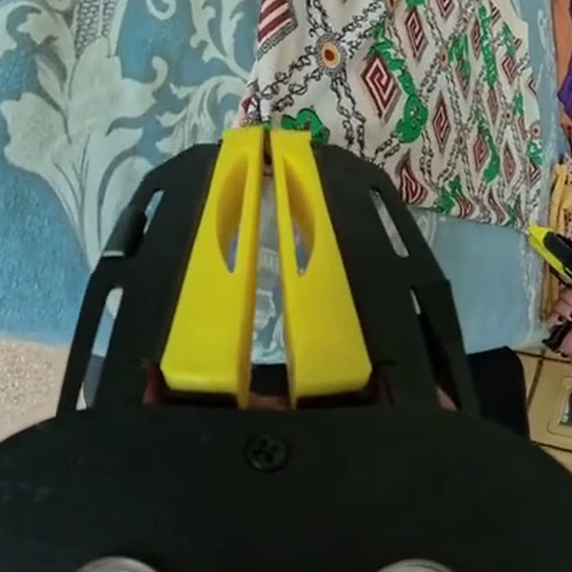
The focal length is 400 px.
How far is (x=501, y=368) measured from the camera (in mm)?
644

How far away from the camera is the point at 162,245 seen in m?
0.084

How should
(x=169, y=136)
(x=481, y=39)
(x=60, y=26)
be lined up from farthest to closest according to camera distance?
(x=481, y=39) > (x=169, y=136) > (x=60, y=26)

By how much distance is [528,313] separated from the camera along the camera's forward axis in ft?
2.501

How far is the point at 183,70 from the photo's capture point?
0.593 feet

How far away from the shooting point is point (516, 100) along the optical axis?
0.558 metres

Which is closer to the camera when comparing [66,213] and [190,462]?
[190,462]

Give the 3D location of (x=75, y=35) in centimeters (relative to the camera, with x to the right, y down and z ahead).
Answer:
(-9.6, -10.5, 13.7)

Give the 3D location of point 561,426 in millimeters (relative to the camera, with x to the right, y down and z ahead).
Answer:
(1256, 758, 1652)

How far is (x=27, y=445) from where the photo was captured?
0.054 metres

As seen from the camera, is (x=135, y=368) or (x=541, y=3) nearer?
(x=135, y=368)

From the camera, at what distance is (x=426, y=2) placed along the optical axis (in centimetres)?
32.4

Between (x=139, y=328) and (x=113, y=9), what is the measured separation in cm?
16.2

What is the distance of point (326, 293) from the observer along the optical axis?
0.266 feet

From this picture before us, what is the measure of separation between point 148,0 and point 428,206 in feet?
1.018

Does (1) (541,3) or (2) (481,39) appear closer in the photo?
(2) (481,39)

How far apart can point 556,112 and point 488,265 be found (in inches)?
25.28

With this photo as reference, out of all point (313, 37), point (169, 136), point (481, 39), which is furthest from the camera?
point (481, 39)

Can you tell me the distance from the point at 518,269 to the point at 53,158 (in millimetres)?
720

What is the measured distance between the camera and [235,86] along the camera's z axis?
20.5 cm

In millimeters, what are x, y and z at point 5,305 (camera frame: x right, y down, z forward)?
(-116, 16, 147)

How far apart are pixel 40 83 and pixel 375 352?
16.0 cm

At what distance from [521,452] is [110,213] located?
168 millimetres
